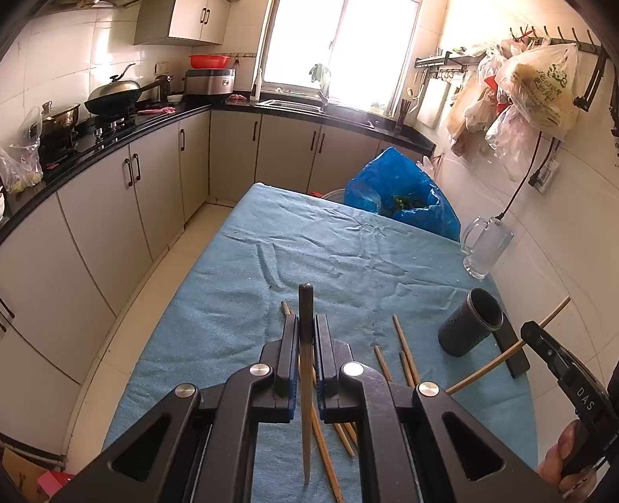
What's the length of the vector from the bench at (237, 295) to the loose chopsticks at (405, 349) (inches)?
10.8 inches
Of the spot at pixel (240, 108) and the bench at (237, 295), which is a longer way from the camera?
the spot at pixel (240, 108)
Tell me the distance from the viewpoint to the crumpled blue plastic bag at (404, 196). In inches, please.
34.4 inches
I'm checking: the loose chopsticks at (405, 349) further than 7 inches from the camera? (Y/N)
Y
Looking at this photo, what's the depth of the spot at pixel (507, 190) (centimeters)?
63.5 centimeters
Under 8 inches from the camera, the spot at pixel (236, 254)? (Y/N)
N
